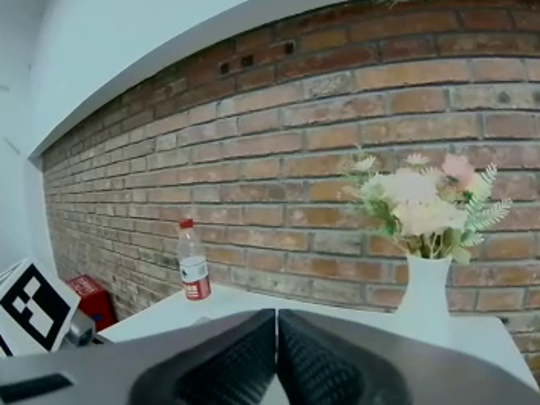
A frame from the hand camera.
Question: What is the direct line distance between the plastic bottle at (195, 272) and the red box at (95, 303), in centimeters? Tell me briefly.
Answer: It comes to 95.6 cm.

